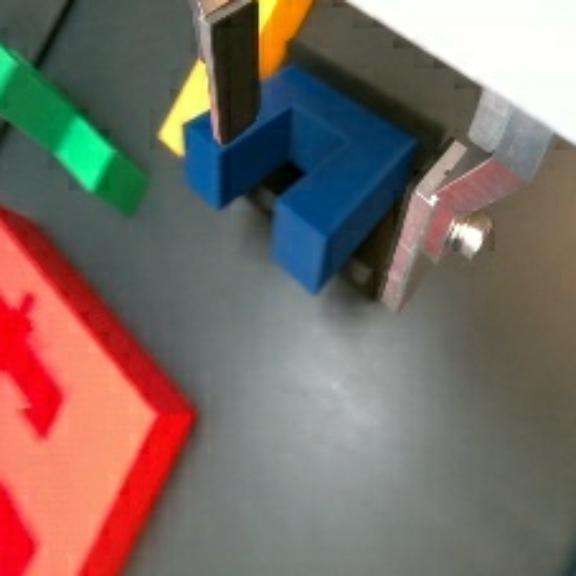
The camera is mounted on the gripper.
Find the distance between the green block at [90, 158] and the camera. ~30.8 centimeters
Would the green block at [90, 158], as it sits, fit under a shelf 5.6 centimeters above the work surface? yes
